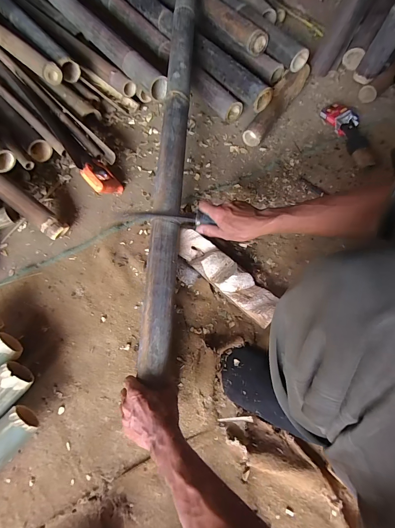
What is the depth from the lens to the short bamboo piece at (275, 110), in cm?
89.0
